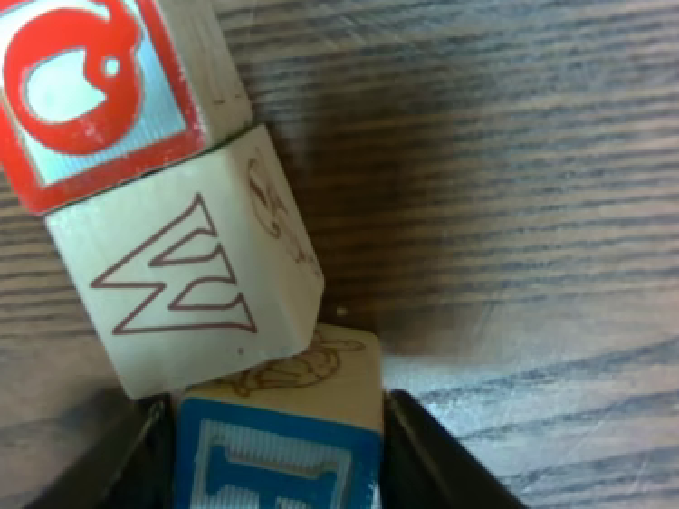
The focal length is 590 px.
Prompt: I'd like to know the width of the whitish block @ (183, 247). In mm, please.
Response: 36mm

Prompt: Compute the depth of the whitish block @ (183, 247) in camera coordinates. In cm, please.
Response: 8.0cm

